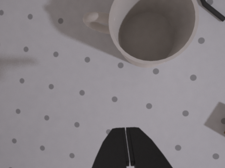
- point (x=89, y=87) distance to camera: 0.248 m.
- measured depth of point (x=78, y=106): 0.252 m.
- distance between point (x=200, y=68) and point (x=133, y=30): 0.104 m.
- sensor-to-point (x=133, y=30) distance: 0.229 m.
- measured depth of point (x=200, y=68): 0.223 m.
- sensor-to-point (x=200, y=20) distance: 0.219 m.
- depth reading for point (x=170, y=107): 0.232 m.
